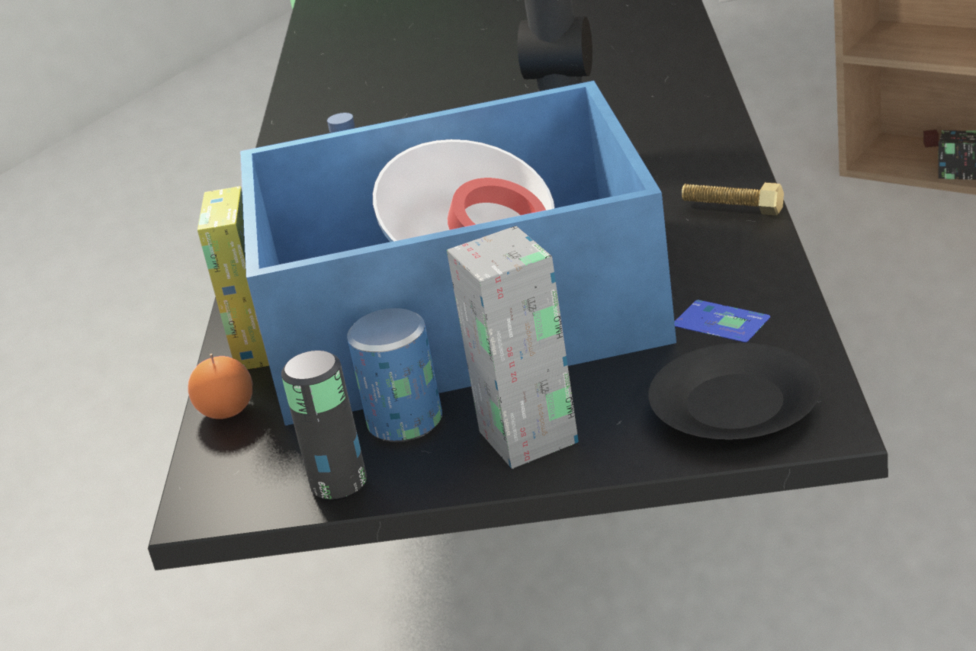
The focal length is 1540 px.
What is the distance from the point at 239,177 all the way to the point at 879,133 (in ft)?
4.945

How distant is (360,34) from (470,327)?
3.924 ft

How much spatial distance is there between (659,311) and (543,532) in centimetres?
94.7

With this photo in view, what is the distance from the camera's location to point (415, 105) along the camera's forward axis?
7.165ft

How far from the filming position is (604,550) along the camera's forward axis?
2.355m

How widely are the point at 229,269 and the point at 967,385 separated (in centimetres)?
147.7

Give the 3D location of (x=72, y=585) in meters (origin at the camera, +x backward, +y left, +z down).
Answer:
(-2.473, 0.665, 0.417)

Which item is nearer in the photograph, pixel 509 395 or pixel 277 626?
pixel 509 395

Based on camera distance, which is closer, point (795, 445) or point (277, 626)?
point (795, 445)

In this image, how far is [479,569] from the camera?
2361 millimetres

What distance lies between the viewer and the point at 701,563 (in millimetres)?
2297

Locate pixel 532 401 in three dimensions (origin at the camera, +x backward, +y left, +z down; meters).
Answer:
(-1.390, -0.040, 0.068)

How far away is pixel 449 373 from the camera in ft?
5.023

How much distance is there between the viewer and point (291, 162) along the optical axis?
1.704 meters

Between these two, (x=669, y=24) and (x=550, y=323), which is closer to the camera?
(x=550, y=323)

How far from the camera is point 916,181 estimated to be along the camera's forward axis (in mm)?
3195

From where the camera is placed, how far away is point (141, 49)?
4291mm
